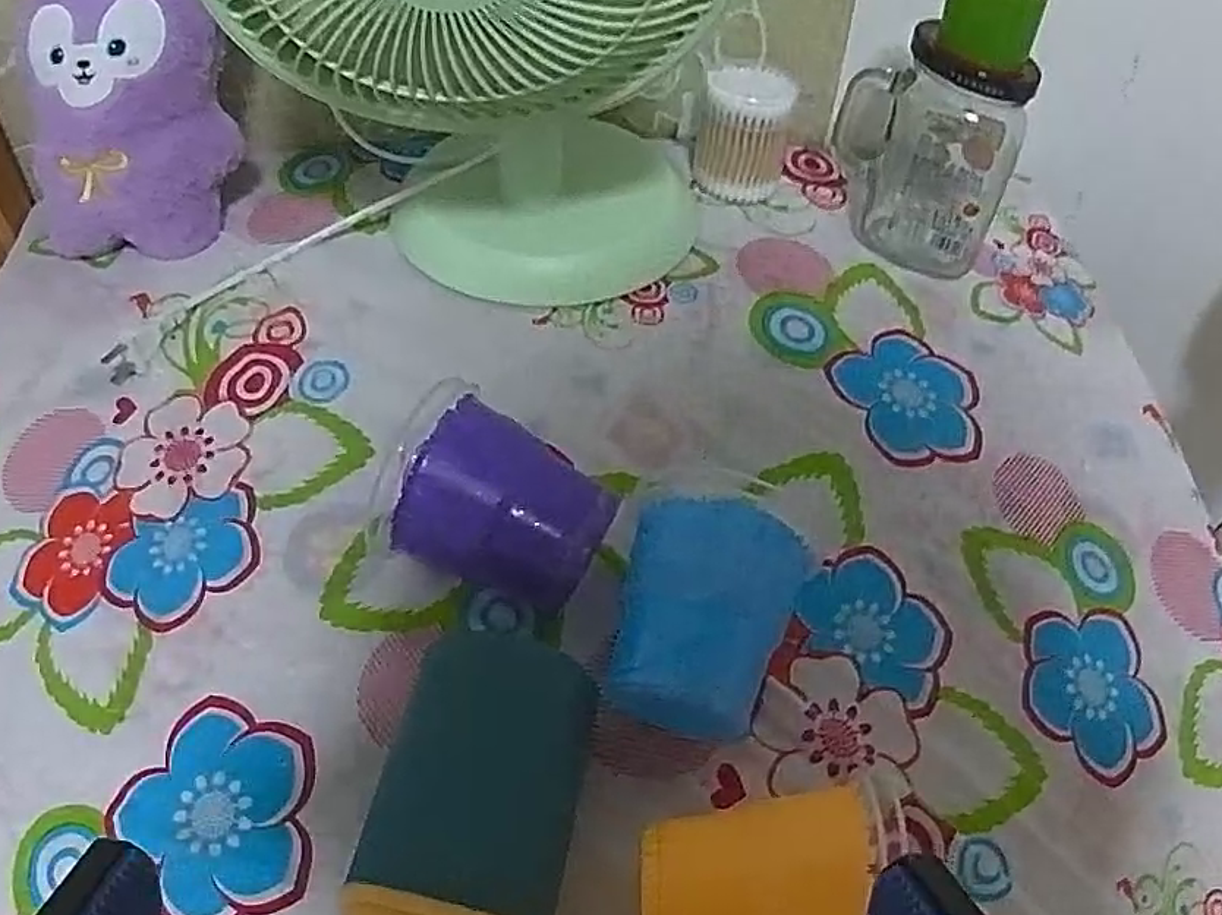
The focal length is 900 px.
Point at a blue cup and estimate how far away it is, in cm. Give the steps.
Position in the image: (715, 561)
Edge pixels: (624, 591), (783, 631)
Size in pixels = sqrt((783 - 624)**2 + (631 - 591)**2) = 164 px
True size ~ 5.9 cm
Distance from the camera = focal length * true size / size in pixels = 900 * 5.9 / 164 = 32.4 cm
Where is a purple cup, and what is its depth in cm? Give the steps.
Position in the image: (495, 508)
Edge pixels: (404, 450), (586, 570)
Size in pixels = sqrt((586 - 404)**2 + (570 - 450)**2) = 218 px
True size ~ 8.0 cm
Distance from the camera = focal length * true size / size in pixels = 900 * 8.0 / 218 = 33.0 cm
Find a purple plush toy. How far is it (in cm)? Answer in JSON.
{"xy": [136, 145], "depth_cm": 43.0}
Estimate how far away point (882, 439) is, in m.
0.412
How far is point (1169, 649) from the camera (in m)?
0.350
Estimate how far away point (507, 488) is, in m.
0.329
